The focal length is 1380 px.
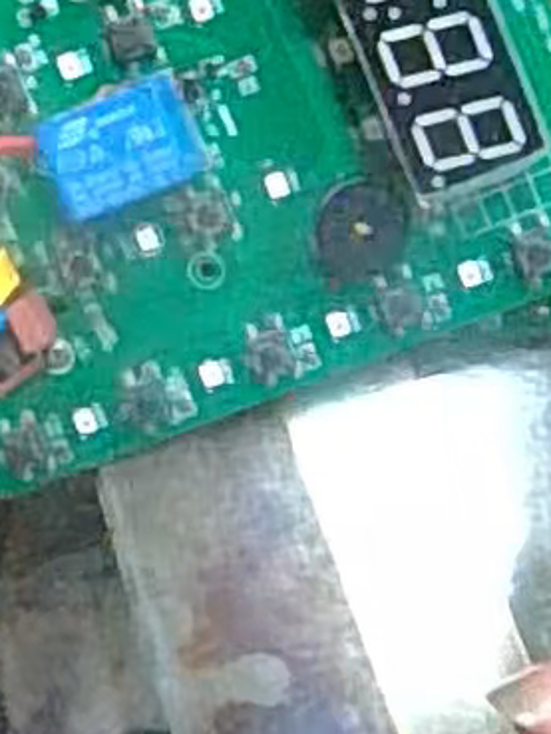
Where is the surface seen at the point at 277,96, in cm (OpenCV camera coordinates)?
(0.0, -4.1, 20.7)

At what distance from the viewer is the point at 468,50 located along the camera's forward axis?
189mm

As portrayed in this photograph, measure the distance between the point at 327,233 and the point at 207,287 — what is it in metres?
0.021

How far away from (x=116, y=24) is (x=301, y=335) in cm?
5.5

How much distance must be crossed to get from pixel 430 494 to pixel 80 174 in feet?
1.020

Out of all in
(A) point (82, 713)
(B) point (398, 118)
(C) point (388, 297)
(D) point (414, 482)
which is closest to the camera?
(B) point (398, 118)

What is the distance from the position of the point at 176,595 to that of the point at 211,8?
3.69 inches

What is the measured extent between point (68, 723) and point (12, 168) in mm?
170

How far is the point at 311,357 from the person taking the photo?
218mm

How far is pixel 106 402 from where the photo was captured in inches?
8.80

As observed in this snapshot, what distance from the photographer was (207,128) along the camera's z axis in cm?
20.9

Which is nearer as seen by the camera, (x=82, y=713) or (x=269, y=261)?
(x=269, y=261)

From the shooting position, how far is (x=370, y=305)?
0.702ft

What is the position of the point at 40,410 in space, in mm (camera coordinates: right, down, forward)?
(-38, 7, 225)

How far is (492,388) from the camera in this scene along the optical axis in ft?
1.622

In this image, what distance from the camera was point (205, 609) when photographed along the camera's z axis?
22.8cm

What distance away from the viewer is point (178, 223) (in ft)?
0.701

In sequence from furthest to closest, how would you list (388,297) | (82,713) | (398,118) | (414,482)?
(414,482) > (82,713) > (388,297) > (398,118)

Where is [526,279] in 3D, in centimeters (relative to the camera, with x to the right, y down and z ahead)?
(3.8, -1.3, 20.9)

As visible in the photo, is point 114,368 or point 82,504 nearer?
point 114,368

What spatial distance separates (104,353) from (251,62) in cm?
5.2

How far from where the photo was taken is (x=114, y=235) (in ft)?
0.705
